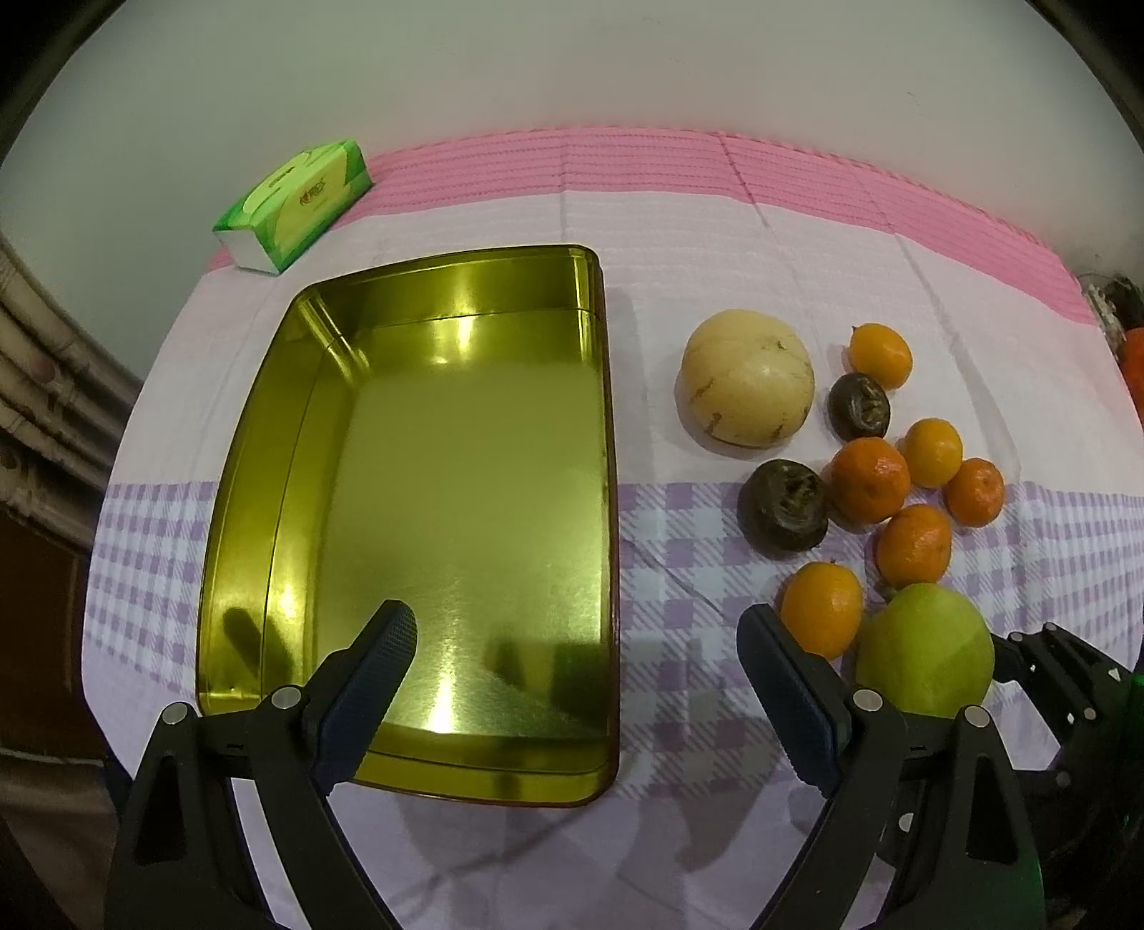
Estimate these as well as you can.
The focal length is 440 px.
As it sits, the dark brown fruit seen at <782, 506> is 2.4 cm tall.
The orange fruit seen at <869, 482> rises 3.4 cm from the tabletop.
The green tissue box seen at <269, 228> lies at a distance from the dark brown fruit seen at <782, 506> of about 41.0 cm.
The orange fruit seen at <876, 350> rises 3.0 cm from the tabletop.
